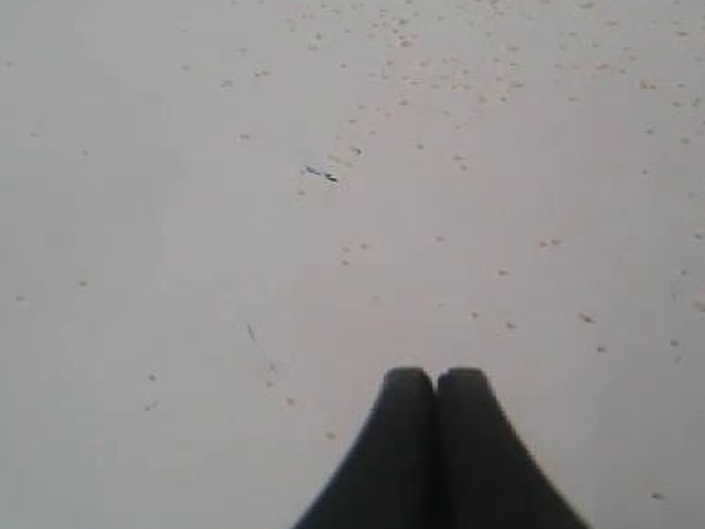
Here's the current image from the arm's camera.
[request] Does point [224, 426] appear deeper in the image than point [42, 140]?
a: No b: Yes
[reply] a: No
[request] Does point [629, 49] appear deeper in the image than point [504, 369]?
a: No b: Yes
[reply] b: Yes
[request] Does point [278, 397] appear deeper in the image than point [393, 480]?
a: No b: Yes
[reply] b: Yes
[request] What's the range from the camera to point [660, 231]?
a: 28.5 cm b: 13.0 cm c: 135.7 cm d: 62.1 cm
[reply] a: 28.5 cm
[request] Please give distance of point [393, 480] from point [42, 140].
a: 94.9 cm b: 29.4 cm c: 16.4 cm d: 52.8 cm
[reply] b: 29.4 cm
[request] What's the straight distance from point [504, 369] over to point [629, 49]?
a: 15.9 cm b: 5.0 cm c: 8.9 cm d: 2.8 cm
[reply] a: 15.9 cm
